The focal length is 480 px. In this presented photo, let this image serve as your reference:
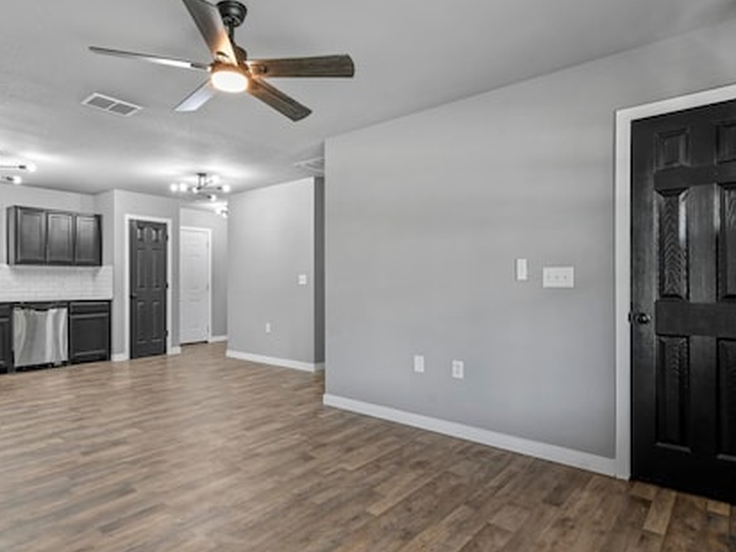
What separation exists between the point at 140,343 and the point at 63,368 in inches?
48.2

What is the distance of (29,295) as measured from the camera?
6339 mm

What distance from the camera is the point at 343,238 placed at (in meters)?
4.46

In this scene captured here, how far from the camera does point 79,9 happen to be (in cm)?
229

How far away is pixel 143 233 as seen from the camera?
23.6 ft

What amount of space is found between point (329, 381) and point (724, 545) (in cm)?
295

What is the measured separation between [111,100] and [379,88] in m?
2.03

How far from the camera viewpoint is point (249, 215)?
694 centimetres

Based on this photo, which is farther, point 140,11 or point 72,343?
point 72,343

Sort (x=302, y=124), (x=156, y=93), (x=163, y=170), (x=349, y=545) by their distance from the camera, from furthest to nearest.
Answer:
(x=163, y=170)
(x=302, y=124)
(x=156, y=93)
(x=349, y=545)

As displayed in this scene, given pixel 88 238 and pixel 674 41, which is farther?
pixel 88 238

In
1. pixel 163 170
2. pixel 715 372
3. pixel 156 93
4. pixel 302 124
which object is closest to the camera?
pixel 715 372

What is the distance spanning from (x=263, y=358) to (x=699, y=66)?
18.3 feet

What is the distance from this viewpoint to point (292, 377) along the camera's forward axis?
5707 mm

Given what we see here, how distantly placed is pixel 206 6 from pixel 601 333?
2817mm

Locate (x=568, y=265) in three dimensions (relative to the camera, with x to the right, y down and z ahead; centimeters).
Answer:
(126, -7, 326)

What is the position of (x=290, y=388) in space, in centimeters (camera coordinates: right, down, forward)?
(-88, 123, 514)

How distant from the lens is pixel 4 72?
291 centimetres

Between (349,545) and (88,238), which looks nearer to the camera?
(349,545)

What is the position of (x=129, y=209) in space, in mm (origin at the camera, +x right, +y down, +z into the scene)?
(-3727, -1027, 7011)

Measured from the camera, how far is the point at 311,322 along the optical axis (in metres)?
6.16

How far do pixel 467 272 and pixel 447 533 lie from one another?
1921 millimetres

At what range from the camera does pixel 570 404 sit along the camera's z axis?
3.24 m
